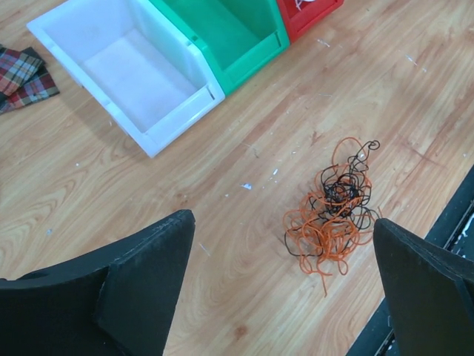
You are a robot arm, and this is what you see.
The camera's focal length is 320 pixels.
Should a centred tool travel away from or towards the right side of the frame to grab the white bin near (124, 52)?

away from

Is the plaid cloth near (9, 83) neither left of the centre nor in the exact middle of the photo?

no

